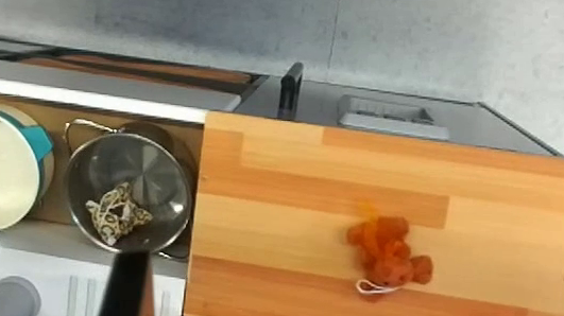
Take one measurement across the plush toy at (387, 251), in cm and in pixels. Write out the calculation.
Real size ≈ 6.7 cm
Edge pixels: (377, 217), (399, 289)
Apparent size = √((399 - 377)² + (289 - 217)²) = 75 px
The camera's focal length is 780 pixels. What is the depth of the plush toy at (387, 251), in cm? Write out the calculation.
Distance = focal length · real size / apparent size = 780 · 6.7 / 75 = 69.7 cm
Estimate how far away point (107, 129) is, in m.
0.805
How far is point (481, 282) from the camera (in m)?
0.687
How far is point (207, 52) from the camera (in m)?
1.265
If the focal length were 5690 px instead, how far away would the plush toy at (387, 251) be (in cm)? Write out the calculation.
Distance = focal length · real size / apparent size = 5690 · 6.7 / 75 = 508.3 cm
